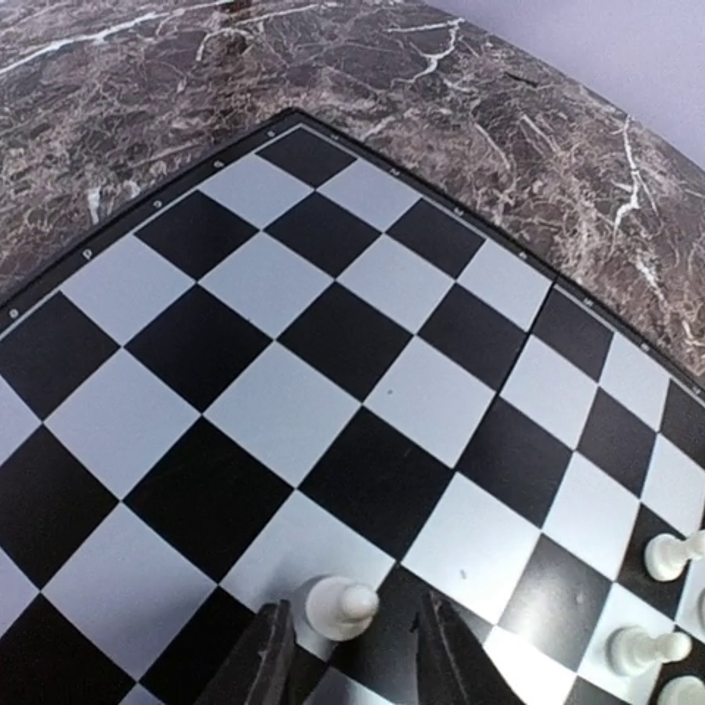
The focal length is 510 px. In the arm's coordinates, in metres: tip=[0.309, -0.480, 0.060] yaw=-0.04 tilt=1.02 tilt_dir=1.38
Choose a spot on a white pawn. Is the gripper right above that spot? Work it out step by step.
White pawn: at (669, 554)
Where the gripper would land: (338, 625)
Offset right in the image ≈ 0.105 m
Offset up in the image ≈ 0.011 m
Image right, in the arm's axes = (cos(yaw), sin(yaw)) = (cos(-0.04), sin(-0.04)) = (0.999, -0.040)
Image up, in the arm's axes = (-sin(yaw), cos(yaw)) = (0.040, 0.999)
Move = offset right × image right + offset up × image up = 0.105 × (0.999, -0.040) + 0.011 × (0.040, 0.999) = (0.105, 0.007) m
New position = tip + move = (0.309, -0.480) + (0.105, 0.007) = (0.414, -0.473) m
Length of the move = √(0.105² + 0.007²) = 0.105 m
Lined up (within 0.02 m)? 0.105 ≥ 0.02, so no
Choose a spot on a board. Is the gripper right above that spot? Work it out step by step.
Board: at (295, 373)
Where the gripper would land: (338, 625)
Offset right in the image ≈ -0.013 m
Offset up in the image ≈ 0.068 m
Image right, in the arm's axes = (cos(yaw), sin(yaw)) = (cos(-0.04), sin(-0.04)) = (0.999, -0.040)
Image up, in the arm's axes = (-sin(yaw), cos(yaw)) = (0.040, 0.999)
Move = offset right × image right + offset up × image up = -0.013 × (0.999, -0.040) + 0.068 × (0.040, 0.999) = (-0.010, 0.068) m
New position = tip + move = (0.309, -0.480) + (-0.010, 0.068) = (0.299, -0.412) m
Length of the move = √((-0.010)² + 0.068²) = 0.069 m
Lined up (within 0.02 m)? 0.069 ≥ 0.02, so no
